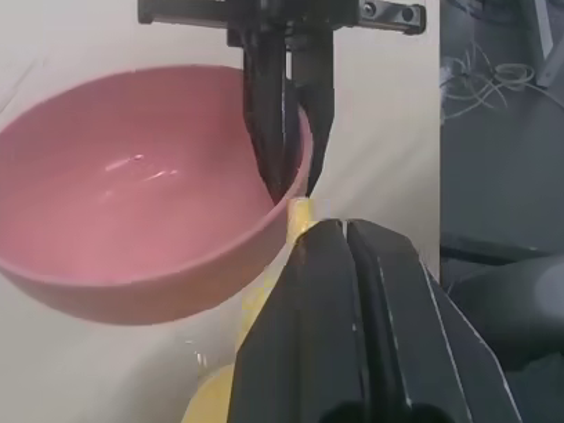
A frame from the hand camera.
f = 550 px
Input: Please tell me the depth of pixel column 118, row 286 as seen from the camera. Report lengths in m. Answer in JSON.
Output: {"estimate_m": 0.162}
Input: Is pixel column 396, row 267 in excess of 0.1m from the lens? Answer in JSON.
Output: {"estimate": false}
Input: How big is the depth gap between pixel column 431, row 152 and pixel column 314, row 129 in m? Answer in JSON.
Output: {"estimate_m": 0.253}
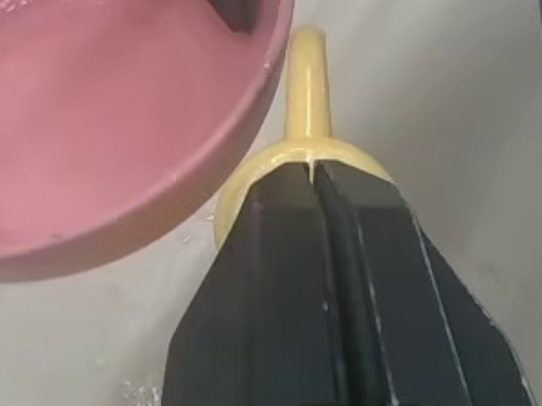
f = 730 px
Input: Please tell me the depth of pixel column 445, row 286 as seen from the camera. Report lengths in m. Answer in JSON.
Output: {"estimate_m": 0.067}
Input: Is pixel column 401, row 339 in excess of 0.09m from the lens? Answer in JSON.
Output: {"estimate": false}
